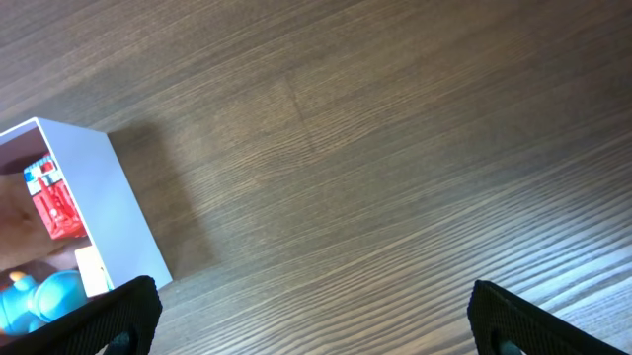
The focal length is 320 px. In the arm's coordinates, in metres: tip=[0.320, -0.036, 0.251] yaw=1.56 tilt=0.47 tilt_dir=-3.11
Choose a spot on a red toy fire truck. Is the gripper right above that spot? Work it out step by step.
Red toy fire truck: pixel (42, 174)
Spot straight below the gripper: (320, 216)
Offset right in the picture ≈ -0.261 m
Offset up in the picture ≈ 0.043 m
Picture right, in the arm's axes = (cos(yaw), sin(yaw)) = (cos(1.56), sin(1.56)) = (0.011, 1.000)
Picture up, in the arm's axes = (-sin(yaw), cos(yaw)) = (-1.000, 0.011)
Move = offset right × picture right + offset up × picture up = -0.261 × (0.011, 1.000) + 0.043 × (-1.000, 0.011) = (-0.046, -0.261) m
Goal = tip + move = (0.320, -0.036) + (-0.046, -0.261) = (0.274, -0.297) m
Distance to move = √((-0.046)² + (-0.261)²) = 0.265 m
Lined up (within 0.02 m)? 0.265 ≥ 0.02, so no
